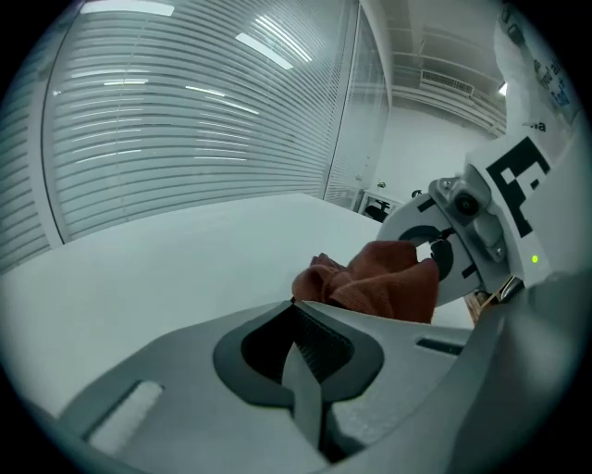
- depth to the spot at (235, 242): 23.0 cm
- measured depth of the spot at (363, 203): 184.1 cm
- farther target (the spot at (175, 155), the spot at (225, 177)): the spot at (225, 177)
- camera range to the spot at (185, 205): 29.5 cm
